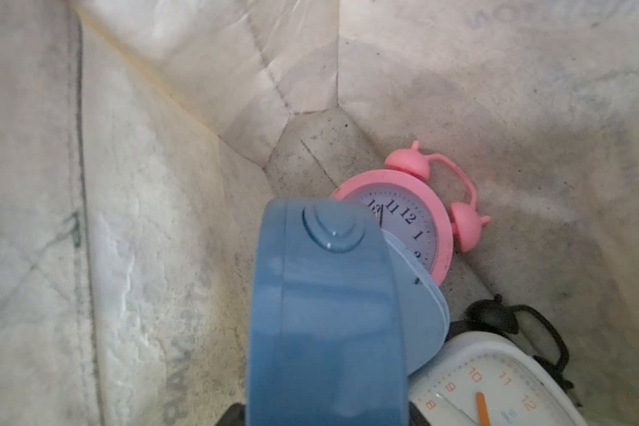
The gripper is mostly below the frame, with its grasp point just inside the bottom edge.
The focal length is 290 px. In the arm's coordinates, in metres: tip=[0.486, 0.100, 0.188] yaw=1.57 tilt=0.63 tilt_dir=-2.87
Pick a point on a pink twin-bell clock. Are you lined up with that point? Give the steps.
Pink twin-bell clock: at (403, 218)
Going straight down, the gripper lands at: (322, 416)
Error right in the image ≈ 0.039 m
Error up in the image ≈ 0.091 m
Image right, in the arm's axes = (cos(yaw), sin(yaw)) = (cos(1.57), sin(1.57)) = (0.001, 1.000)
Image up, in the arm's axes = (-sin(yaw), cos(yaw)) = (-1.000, 0.001)
Move = error right · image right + error up · image up = 0.039 · (0.001, 1.000) + 0.091 · (-1.000, 0.001) = (-0.091, 0.039) m
New position = tip + move = (0.486, 0.100) + (-0.091, 0.039) = (0.395, 0.139) m
Length of the move = √((-0.091)² + 0.039²) = 0.099 m
Lined up (within 0.02 m)? 0.099 ≥ 0.02, so no
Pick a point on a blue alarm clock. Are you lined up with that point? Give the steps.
Blue alarm clock: at (319, 353)
Going straight down, the gripper lands at: (322, 416)
Error right in the image ≈ 0.004 m
Error up in the image ≈ 0.023 m
Image right, in the arm's axes = (cos(yaw), sin(yaw)) = (cos(1.57), sin(1.57)) = (0.001, 1.000)
Image up, in the arm's axes = (-sin(yaw), cos(yaw)) = (-1.000, 0.001)
Move = error right · image right + error up · image up = 0.004 · (0.001, 1.000) + 0.023 · (-1.000, 0.001) = (-0.023, 0.004) m
New position = tip + move = (0.486, 0.100) + (-0.023, 0.004) = (0.463, 0.104) m
Length of the move = √((-0.023)² + 0.004²) = 0.023 m
Lined up (within 0.02 m)? 0.023 ≥ 0.02, so no
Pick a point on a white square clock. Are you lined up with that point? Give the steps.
White square clock: at (510, 424)
Going straight down, the gripper lands at: (322, 416)
Error right in the image ≈ 0.092 m
Error up in the image ≈ -0.030 m
Image right, in the arm's axes = (cos(yaw), sin(yaw)) = (cos(1.57), sin(1.57)) = (0.001, 1.000)
Image up, in the arm's axes = (-sin(yaw), cos(yaw)) = (-1.000, 0.001)
Move = error right · image right + error up · image up = 0.092 · (0.001, 1.000) + (-0.030) · (-1.000, 0.001) = (0.030, 0.092) m
New position = tip + move = (0.486, 0.100) + (0.030, 0.092) = (0.516, 0.192) m
Length of the move = √(0.030² + 0.092²) = 0.097 m
Lined up (within 0.02 m)? 0.097 ≥ 0.02, so no
